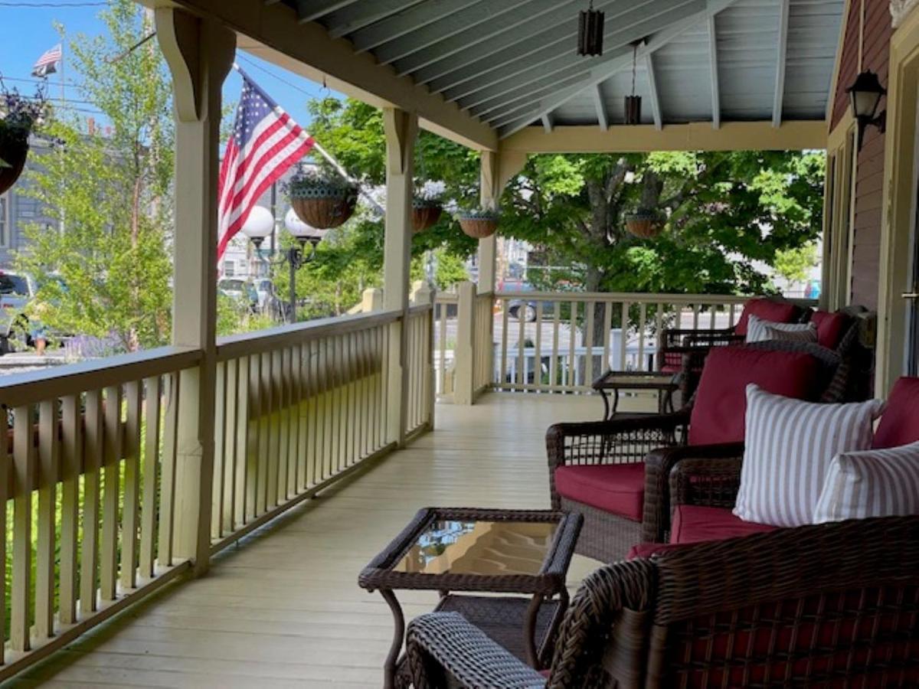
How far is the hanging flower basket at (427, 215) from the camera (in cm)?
775.0
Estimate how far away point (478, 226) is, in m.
9.438
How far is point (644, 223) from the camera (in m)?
10.938
